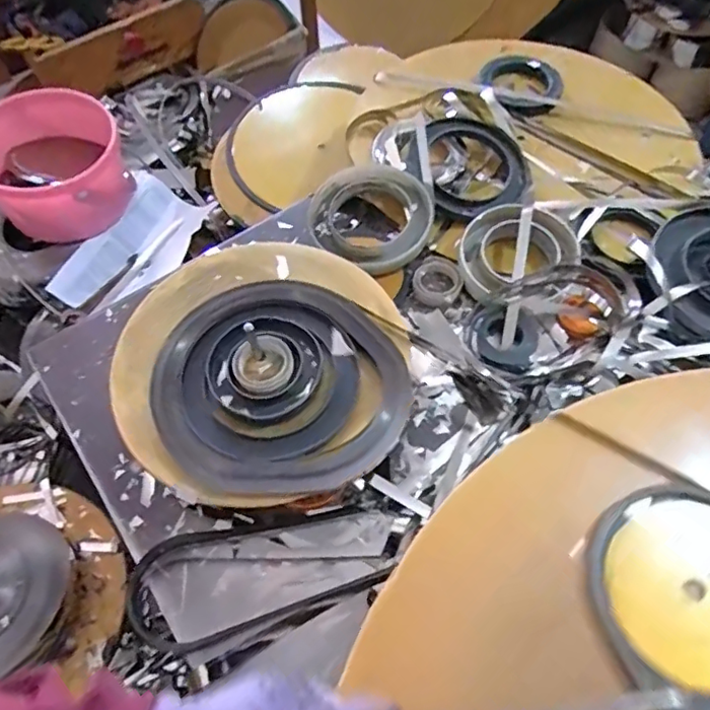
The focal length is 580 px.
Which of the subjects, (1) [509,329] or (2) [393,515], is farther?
(1) [509,329]

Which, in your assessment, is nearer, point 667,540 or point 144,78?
point 667,540

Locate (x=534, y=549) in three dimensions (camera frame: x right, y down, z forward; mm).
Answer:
(147, 159, 475)

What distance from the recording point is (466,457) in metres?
0.576

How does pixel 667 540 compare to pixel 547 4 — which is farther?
pixel 547 4

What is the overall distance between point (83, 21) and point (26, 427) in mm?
776

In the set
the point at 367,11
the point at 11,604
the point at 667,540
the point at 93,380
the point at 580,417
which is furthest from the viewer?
the point at 367,11

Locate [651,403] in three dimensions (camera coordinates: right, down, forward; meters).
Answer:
(0.287, 0.047, 0.561)

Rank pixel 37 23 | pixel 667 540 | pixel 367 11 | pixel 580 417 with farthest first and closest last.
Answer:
pixel 367 11 > pixel 37 23 > pixel 580 417 > pixel 667 540

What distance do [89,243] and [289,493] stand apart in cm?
62.9

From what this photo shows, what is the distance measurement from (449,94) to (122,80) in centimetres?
69.0

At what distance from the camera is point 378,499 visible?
555mm

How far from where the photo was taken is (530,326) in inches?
25.01

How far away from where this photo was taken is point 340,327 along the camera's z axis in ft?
1.935

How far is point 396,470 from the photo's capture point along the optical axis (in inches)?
22.35

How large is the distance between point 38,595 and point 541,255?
0.776m

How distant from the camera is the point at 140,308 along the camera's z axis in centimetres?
60.5

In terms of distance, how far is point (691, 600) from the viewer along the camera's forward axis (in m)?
0.458

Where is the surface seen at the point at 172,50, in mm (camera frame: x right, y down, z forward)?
(-356, -596, 1134)

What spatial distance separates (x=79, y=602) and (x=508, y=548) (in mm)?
624

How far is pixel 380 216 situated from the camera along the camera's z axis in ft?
2.410

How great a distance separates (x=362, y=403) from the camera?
543 millimetres

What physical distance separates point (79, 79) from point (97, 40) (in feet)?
0.263
